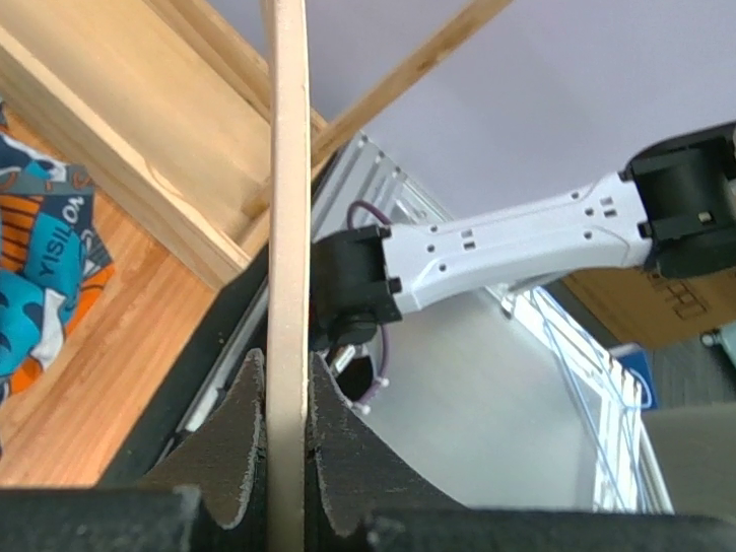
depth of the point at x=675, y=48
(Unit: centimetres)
67.5

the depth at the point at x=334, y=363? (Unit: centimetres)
63.4

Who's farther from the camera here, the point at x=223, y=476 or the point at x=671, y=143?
point at x=671, y=143

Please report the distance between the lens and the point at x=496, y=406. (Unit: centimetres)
80.3

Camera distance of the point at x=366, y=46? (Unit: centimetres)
74.8

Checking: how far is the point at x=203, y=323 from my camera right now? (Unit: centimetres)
58.9

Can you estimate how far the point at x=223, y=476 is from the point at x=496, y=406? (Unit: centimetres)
75.4

